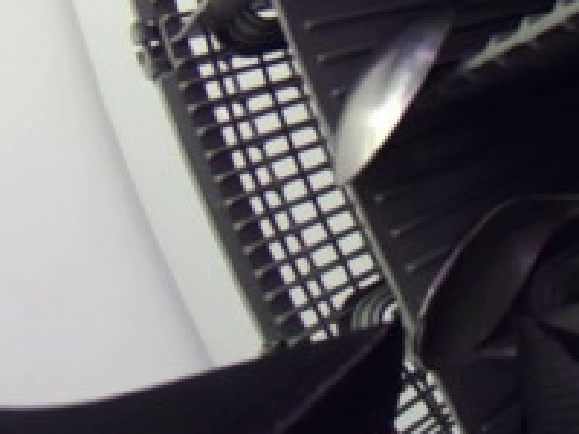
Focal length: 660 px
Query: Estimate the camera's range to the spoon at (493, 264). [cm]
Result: 12.2
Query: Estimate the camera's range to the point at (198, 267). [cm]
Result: 57.4
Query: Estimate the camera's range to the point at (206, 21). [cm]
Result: 17.8
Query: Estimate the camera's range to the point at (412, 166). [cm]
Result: 12.8
